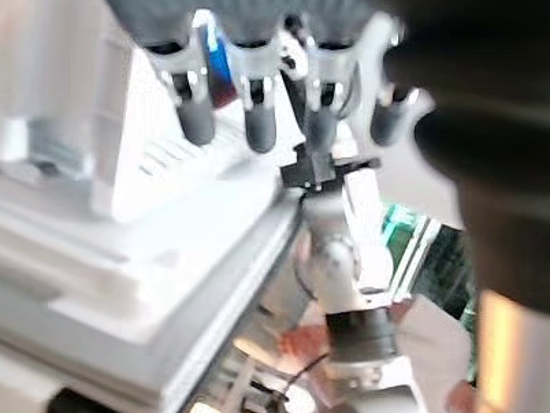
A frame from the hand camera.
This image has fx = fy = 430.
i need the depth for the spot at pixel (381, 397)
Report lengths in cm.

33.4

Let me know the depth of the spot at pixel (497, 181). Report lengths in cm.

5.9

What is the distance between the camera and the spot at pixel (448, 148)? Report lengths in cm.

6.6

